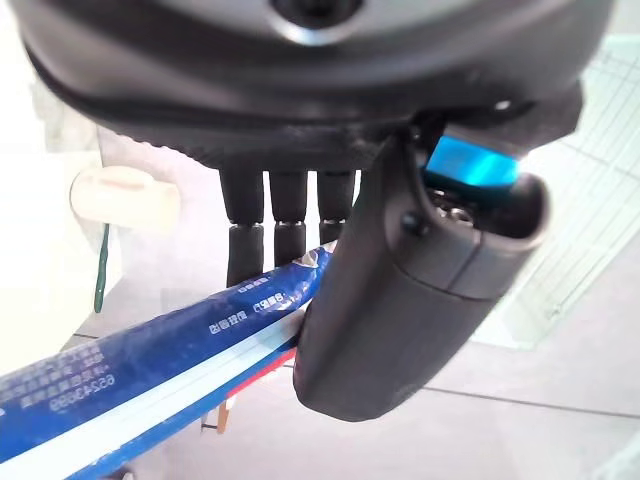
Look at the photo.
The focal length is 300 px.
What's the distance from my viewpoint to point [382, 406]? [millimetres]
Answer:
77 millimeters.
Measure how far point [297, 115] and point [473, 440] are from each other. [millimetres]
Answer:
1094 millimeters.
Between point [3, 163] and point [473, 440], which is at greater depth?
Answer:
Point [473, 440].
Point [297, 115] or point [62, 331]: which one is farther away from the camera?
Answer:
Point [62, 331].
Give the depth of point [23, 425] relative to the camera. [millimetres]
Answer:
61 millimeters.
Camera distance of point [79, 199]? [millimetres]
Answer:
407 millimeters.
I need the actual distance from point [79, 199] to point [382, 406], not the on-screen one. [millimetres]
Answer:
487 millimeters.
